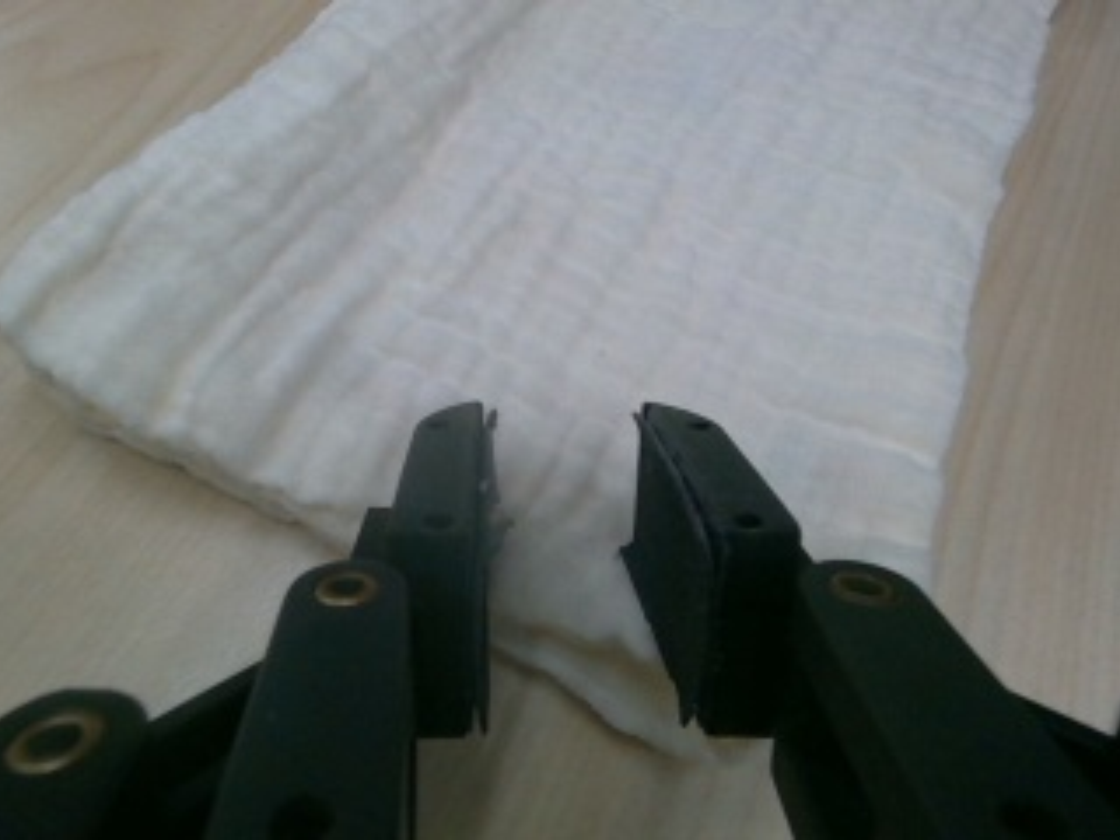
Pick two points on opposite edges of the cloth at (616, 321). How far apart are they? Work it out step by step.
True size: about 15.0 cm
Endpoints: (76, 201), (961, 398)
Size in the image = sqrt((961 - 76)^2 + (398 - 201)^2) = 907 px
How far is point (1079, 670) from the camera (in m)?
0.115
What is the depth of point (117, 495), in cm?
11.1
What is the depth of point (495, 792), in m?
0.098
